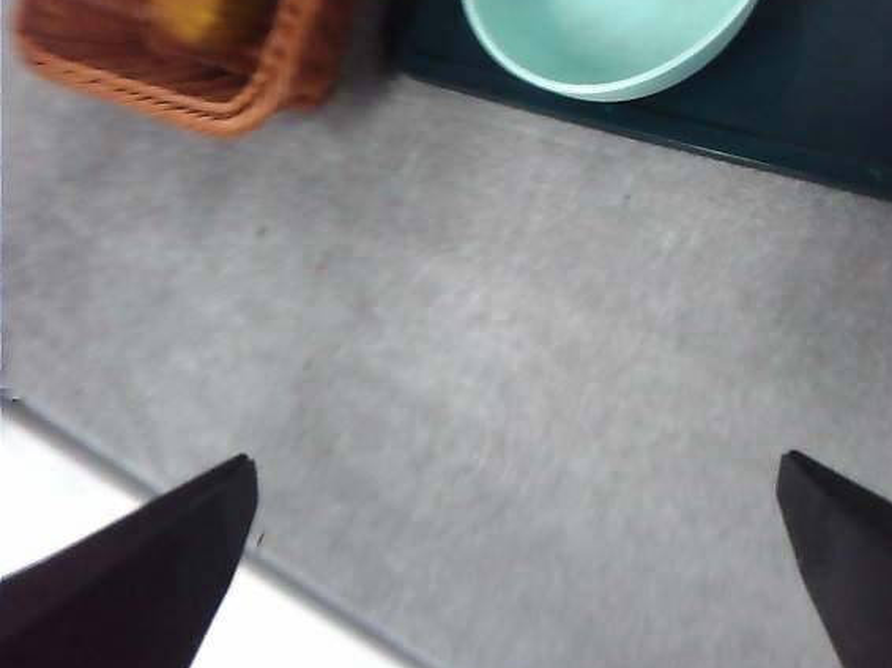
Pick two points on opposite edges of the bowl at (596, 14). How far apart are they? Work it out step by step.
Physical span ≈ 10.3 cm
Opposite edges: (467, 15), (749, 15)
Apparent span = 749 - 467 = 282 px
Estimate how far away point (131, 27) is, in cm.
40.2
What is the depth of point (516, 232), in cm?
32.2
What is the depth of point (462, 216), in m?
0.333
